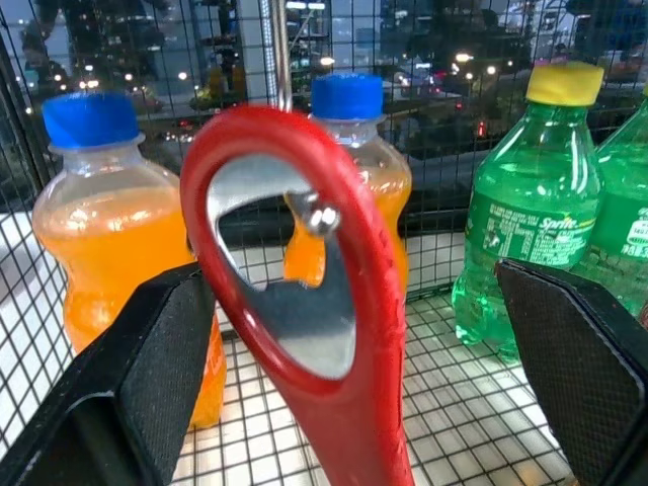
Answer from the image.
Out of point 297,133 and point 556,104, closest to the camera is point 297,133.
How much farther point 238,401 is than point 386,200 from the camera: 5.1 cm.
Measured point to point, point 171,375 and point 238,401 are 17.8 cm apart.
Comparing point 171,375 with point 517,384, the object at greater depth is point 517,384.
